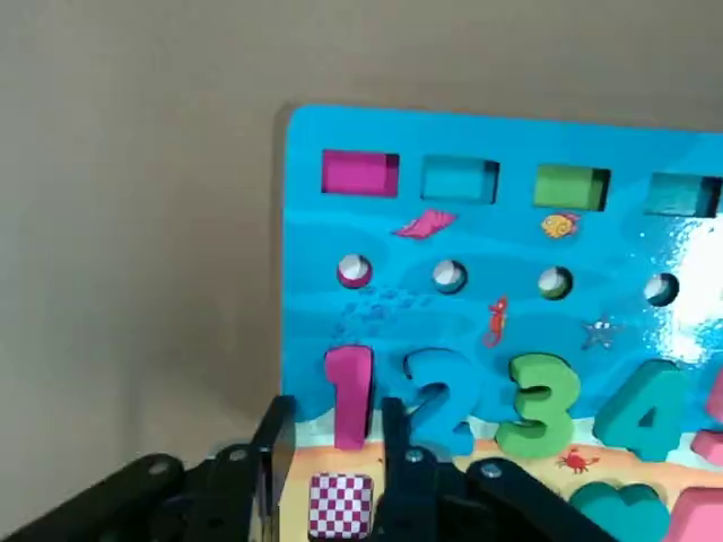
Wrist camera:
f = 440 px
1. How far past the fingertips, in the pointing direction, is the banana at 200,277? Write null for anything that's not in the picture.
null
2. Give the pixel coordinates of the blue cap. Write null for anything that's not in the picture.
null
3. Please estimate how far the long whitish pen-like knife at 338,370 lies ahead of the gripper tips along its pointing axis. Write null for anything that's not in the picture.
null
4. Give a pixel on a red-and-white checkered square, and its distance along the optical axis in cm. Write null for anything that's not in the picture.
340,503, 16.9 centimetres
